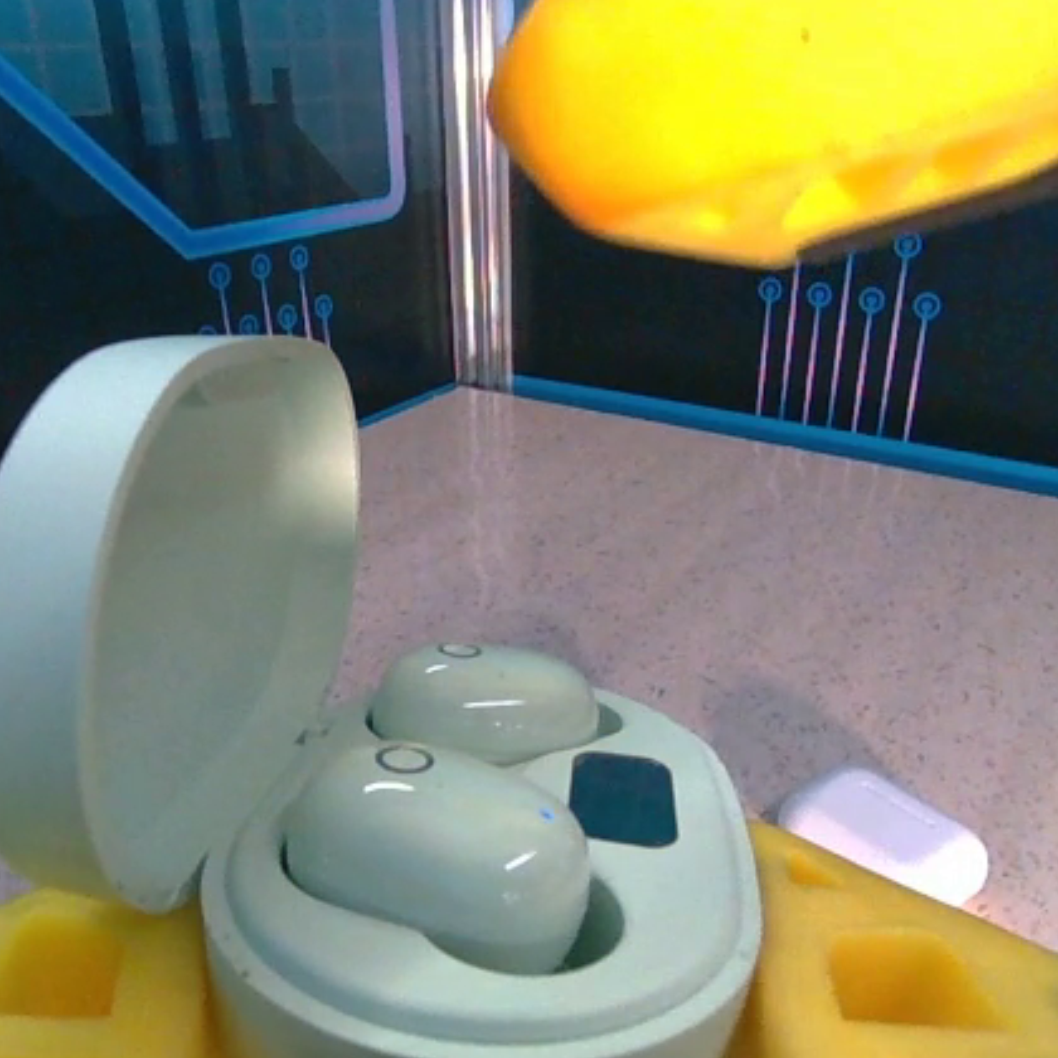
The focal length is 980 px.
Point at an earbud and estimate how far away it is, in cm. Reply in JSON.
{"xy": [442, 845], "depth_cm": 6.2}
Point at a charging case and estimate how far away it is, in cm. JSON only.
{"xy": [162, 568], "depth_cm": 7.5}
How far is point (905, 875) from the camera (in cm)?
29.0
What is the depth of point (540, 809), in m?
0.065
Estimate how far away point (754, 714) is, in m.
0.399
